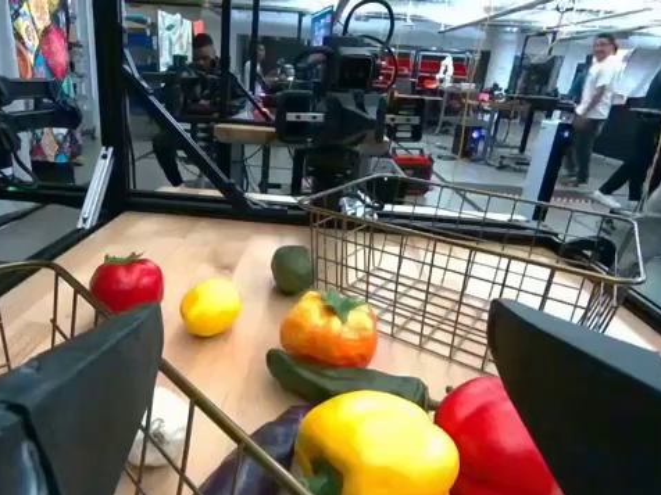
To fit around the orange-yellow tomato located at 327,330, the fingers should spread 0.077 m.
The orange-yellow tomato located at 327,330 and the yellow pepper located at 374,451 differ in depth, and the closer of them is the yellow pepper.
